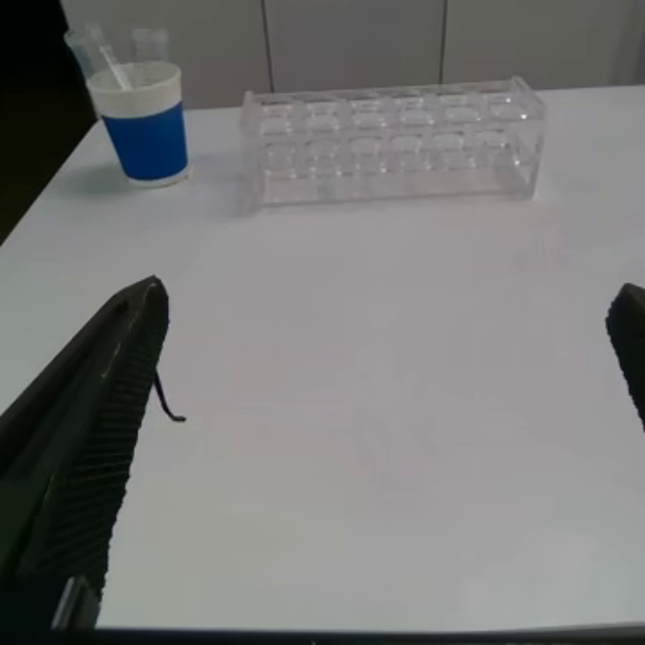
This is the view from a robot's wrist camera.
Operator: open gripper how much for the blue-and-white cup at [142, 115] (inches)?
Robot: 2.5
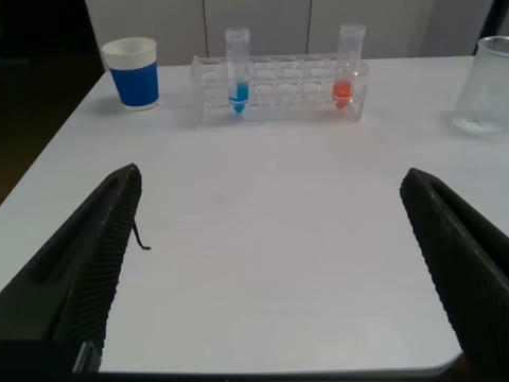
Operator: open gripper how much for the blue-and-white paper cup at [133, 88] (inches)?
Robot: 2.5
